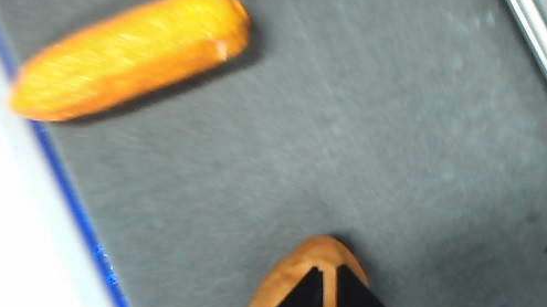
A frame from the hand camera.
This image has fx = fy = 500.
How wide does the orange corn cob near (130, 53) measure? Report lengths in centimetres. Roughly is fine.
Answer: Approximately 4 cm.
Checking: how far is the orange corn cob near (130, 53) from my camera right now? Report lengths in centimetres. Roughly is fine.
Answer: Approximately 27 cm.
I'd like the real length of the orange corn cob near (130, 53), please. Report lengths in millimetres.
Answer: Approximately 139 mm.
